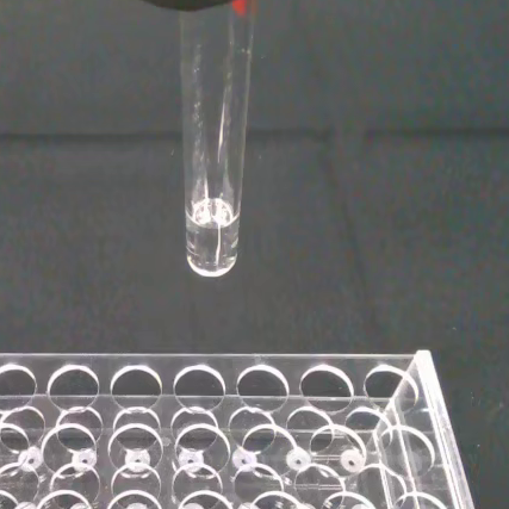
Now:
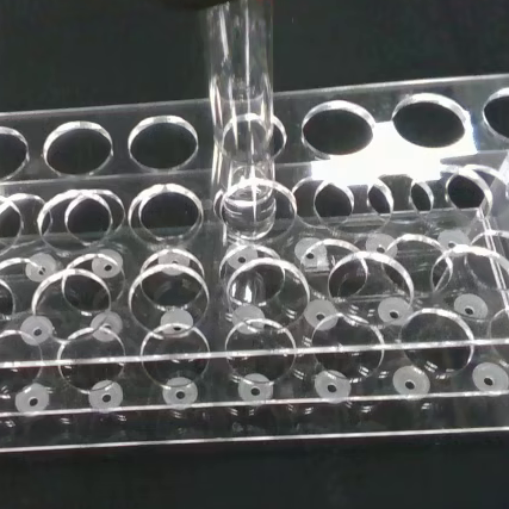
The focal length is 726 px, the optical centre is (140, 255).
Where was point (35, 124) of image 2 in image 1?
[42, 364]
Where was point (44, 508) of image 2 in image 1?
out of view
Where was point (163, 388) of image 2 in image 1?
out of view
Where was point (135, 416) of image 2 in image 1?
out of view
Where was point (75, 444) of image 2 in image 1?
out of view
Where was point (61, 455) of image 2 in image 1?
out of view
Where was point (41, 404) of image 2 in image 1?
out of view
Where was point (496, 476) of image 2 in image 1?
out of view
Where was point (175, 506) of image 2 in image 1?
out of view
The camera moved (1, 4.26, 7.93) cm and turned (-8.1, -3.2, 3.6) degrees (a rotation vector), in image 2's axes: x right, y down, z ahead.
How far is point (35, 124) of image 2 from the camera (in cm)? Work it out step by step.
In image 1: (42, 364)
Lens distortion: small
Without the rotation = (42, 364) rotated by (8.1, 3.2, -3.6) degrees = (88, 265)
Parallax in y = 265 - 124 = 141 px
Pixels from centre = 265 - 255 = 10 px
Depth = (focal length * move down - pixels from centre * move ahead) / parallax = (726 * 4.26 - 10 * 7.93) / 141 = (3092.76 - 79.3) / 141 = 3013.46 / 141 = 21.4 cm
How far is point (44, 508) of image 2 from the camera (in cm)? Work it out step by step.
In image 1: out of view, so can't triangulate
Estimated depth ≈ 22.3 cm
